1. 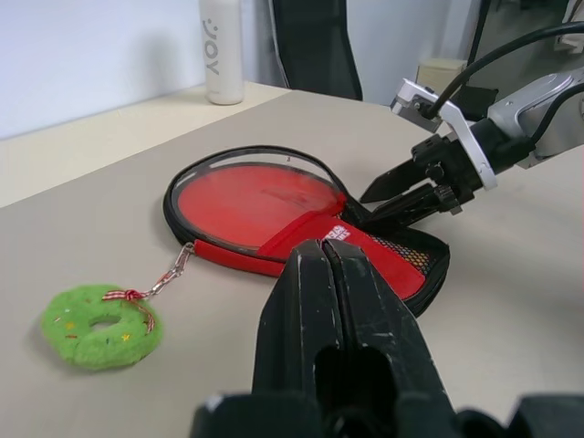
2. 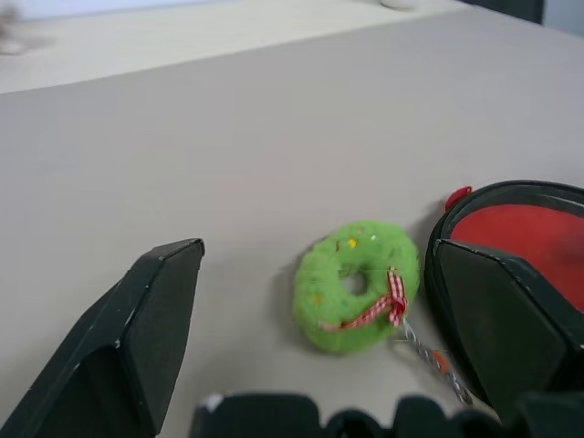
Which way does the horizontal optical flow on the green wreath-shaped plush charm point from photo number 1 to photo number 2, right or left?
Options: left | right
right
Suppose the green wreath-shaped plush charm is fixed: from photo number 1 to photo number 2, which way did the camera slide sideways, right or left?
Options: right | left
left
